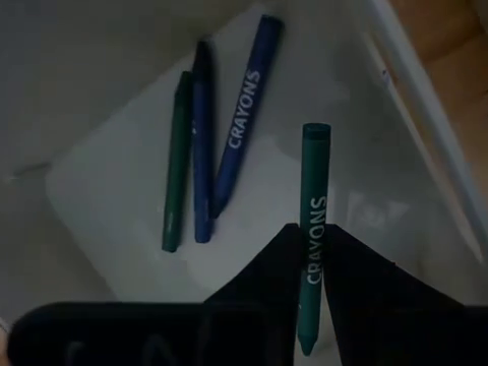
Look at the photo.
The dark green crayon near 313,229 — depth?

Looks like 0.096 m.

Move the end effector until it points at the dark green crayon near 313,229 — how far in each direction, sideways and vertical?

Jog 0.002 m left and 0.011 m up.

